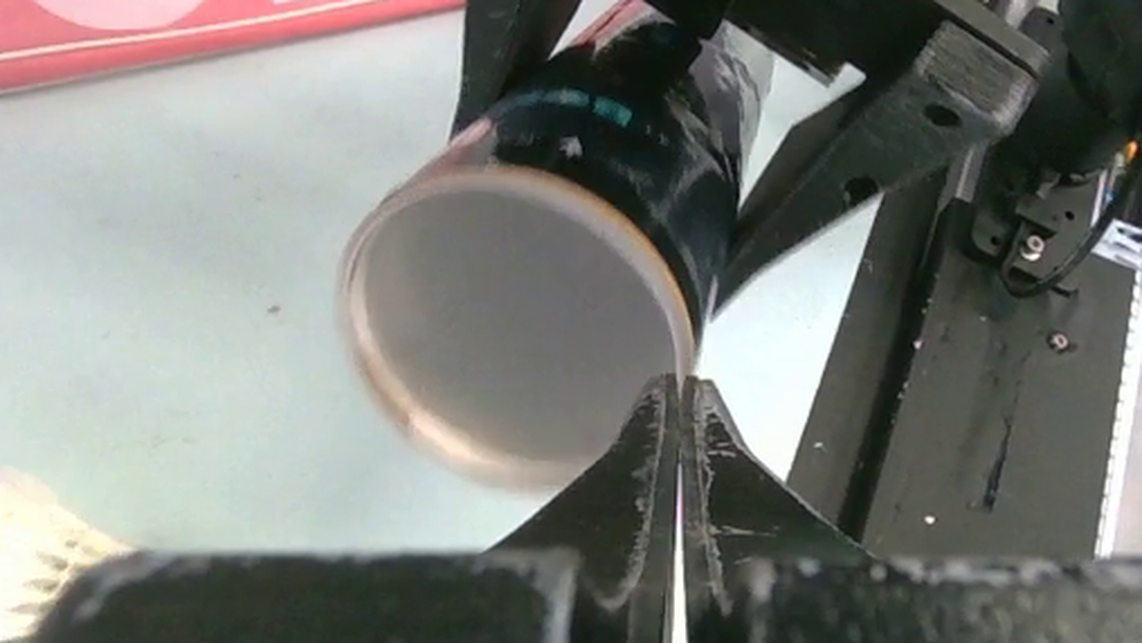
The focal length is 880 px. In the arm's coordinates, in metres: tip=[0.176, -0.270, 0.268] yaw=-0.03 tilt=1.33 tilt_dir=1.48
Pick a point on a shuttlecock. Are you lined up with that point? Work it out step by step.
Shuttlecock: at (28, 545)
Spot straight below the gripper: (561, 578)
Gap right in the picture ≈ -0.187 m
Gap up in the picture ≈ 0.001 m
Picture right, in the arm's axes = (cos(yaw), sin(yaw)) = (cos(-0.03), sin(-0.03)) = (1.000, -0.030)
Picture up, in the arm's axes = (-sin(yaw), cos(yaw)) = (0.030, 1.000)
Move = gap right · picture right + gap up · picture up = -0.187 · (1.000, -0.030) + 0.001 · (0.030, 1.000) = (-0.187, 0.007) m
Goal = tip + move = (0.176, -0.270) + (-0.187, 0.007) = (-0.011, -0.263) m
Length of the move = √((-0.187)² + 0.007²) = 0.187 m
Lined up (within 0.02 m)? 0.187 ≥ 0.02, so no
